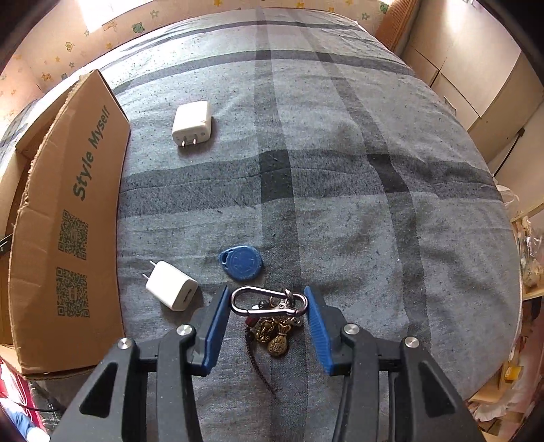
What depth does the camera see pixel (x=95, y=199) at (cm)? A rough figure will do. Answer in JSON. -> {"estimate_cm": 14}
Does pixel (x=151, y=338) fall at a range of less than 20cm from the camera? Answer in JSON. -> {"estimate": true}
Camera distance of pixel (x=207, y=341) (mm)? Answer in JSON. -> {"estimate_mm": 73}
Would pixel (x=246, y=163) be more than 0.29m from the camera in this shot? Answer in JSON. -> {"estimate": false}
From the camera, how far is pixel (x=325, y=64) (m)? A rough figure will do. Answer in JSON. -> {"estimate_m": 0.27}
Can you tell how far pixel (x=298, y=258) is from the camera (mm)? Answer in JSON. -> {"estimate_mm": 158}
